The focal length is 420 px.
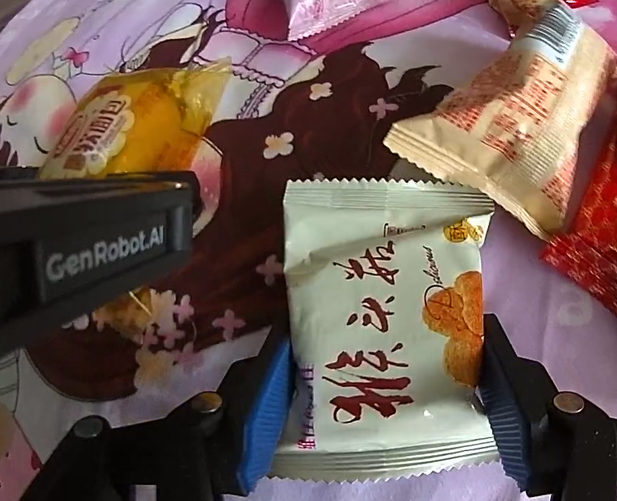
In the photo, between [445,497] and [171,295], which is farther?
[171,295]

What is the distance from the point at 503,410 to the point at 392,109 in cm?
11.8

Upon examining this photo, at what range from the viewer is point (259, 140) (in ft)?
0.530

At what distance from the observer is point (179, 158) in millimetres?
143

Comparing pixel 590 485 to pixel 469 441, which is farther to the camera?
pixel 469 441

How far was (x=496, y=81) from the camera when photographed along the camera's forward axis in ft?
0.358

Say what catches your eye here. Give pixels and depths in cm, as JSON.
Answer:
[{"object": "white snack bag", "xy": [384, 326], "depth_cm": 10.2}]

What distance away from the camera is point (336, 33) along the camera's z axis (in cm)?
17.8

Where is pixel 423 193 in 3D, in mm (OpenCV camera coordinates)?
(34, -17, 119)

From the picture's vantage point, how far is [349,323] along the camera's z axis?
0.104 metres

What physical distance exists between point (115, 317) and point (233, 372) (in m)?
0.075

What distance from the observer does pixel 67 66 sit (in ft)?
0.677

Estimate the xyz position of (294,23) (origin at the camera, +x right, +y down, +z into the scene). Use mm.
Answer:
(-9, -98, 162)

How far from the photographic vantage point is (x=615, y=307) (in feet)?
0.342

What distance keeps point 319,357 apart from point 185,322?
0.058 metres

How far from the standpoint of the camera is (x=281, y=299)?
135 millimetres

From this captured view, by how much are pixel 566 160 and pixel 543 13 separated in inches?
2.31

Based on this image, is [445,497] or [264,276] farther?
[264,276]
